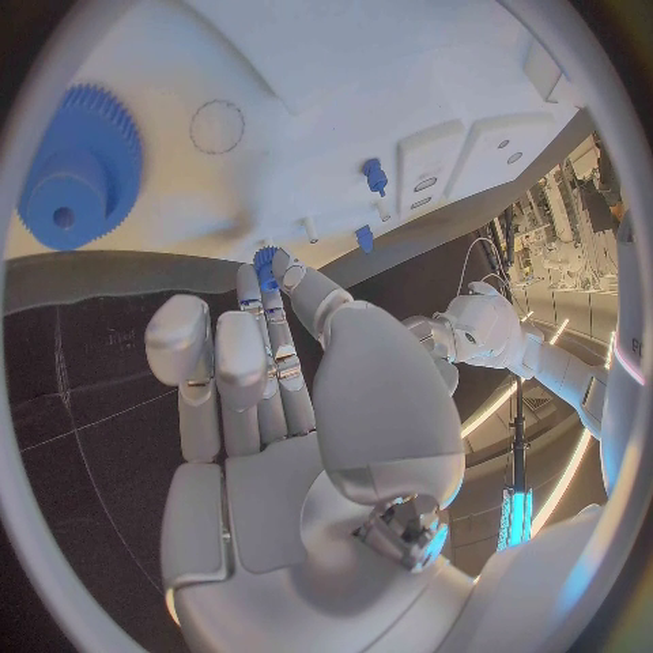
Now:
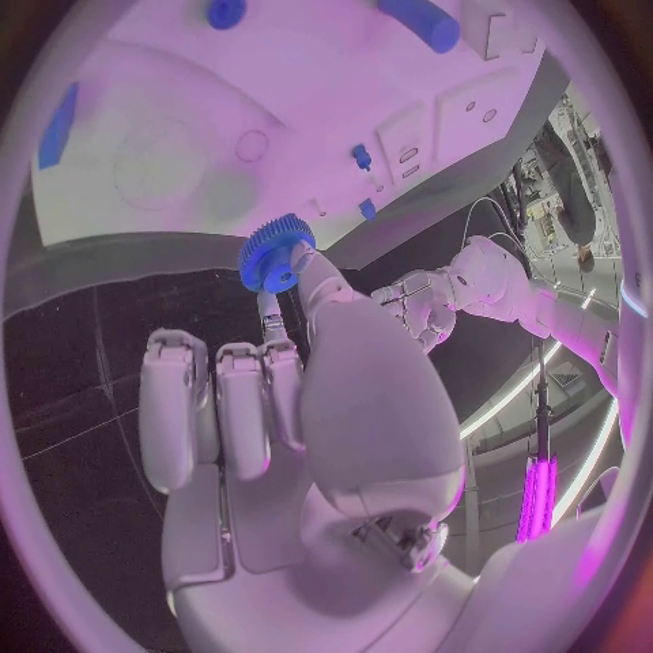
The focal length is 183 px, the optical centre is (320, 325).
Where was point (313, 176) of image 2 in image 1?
[309, 189]
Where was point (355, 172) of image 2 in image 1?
[363, 192]
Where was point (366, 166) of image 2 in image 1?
[380, 189]
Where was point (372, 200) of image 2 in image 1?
[370, 227]
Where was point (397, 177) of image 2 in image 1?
[406, 207]
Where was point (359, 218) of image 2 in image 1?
[353, 245]
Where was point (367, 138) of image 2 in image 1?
[386, 152]
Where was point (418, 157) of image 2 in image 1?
[433, 188]
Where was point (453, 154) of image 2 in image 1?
[465, 190]
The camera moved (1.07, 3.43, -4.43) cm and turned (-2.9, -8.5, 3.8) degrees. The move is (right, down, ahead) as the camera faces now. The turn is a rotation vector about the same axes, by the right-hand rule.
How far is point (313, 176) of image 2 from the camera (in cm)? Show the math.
Same point in image 1: (309, 189)
Lens distortion: too large to triangulate
Depth: about 15.8 cm
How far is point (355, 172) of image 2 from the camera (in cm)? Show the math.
Same point in image 1: (363, 192)
Lens distortion: too large to triangulate
Depth: about 17.5 cm
